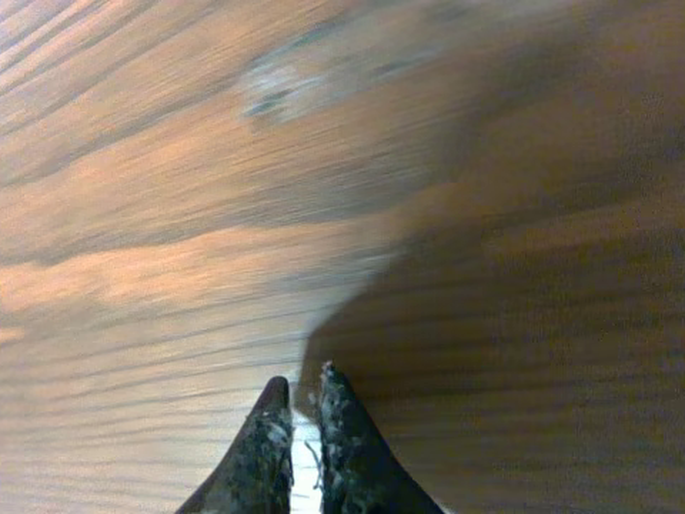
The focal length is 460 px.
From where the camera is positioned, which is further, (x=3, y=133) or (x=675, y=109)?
(x=3, y=133)

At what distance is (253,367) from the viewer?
4.18 inches

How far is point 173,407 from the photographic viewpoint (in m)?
0.116

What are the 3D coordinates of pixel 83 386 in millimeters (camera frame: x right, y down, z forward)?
(-76, 38, 129)

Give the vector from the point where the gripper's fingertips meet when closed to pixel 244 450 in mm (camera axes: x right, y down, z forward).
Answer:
(-4, -7, -30)

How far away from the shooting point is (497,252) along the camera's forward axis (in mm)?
85

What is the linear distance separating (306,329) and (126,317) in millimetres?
54

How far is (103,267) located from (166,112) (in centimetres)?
4.6

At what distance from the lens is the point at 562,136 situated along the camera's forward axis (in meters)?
0.080

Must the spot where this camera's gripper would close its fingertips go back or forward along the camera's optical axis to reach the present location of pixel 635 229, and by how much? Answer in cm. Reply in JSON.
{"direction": "back", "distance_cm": 1.7}

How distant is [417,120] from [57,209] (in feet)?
0.344

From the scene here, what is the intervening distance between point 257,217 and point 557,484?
0.251ft

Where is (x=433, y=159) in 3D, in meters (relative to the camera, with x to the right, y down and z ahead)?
(0.016, -0.018, 0.088)

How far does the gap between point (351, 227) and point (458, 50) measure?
1.48 inches

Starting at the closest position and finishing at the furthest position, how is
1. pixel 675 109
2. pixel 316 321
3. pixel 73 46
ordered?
pixel 675 109 < pixel 316 321 < pixel 73 46

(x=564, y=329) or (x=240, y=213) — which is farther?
(x=240, y=213)

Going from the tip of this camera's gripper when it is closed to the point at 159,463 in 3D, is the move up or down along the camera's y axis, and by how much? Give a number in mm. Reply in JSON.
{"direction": "down", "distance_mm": 21}

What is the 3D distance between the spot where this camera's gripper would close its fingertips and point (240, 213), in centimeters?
4.7

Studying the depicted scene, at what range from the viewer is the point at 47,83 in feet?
0.407

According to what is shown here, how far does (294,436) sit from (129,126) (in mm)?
87

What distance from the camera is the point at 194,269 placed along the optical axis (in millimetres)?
110

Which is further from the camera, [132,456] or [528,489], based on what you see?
[132,456]

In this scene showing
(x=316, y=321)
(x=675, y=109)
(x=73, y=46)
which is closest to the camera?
(x=675, y=109)

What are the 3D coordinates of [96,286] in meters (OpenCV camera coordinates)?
(-0.069, 0.008, 0.123)

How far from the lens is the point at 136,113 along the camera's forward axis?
11.3cm

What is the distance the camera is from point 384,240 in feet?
0.303

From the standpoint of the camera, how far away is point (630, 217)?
0.255 feet
